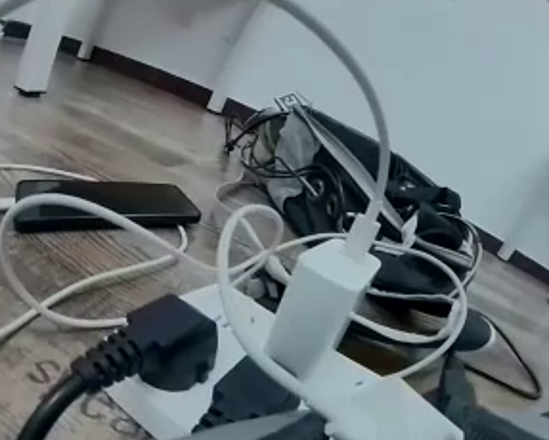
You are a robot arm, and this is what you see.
Depth of point (423, 23) from the viewer in inches? Roughly is fine. Answer: Roughly 44 in from the viewpoint.
The black plug located at (155, 347) is how far from point (423, 23) in inches? Roughly is fine. Answer: About 61 in, straight-line.
Looking at this photo, would you say point (299, 180) is nearer to the camera than the taller white adapter located at (320, 297)? Answer: No.
am i right that point (301, 106) is further from camera than the black plug located at (155, 347) Answer: Yes.
How do point (329, 345) and point (498, 29) compare, which is closer to the camera? Answer: The closer one is point (329, 345).
What's the distance from my viewpoint to point (486, 106) in inches? Roughly is fine. Answer: Roughly 44 in from the viewpoint.
Give me the depth of point (429, 23). I need it in inches. Roughly is fine. Answer: I'd estimate 44 in.
What's the straight distance from the taller white adapter located at (320, 297) over to point (486, 106) in inches? Roughly is fine. Answer: I get 59 in.
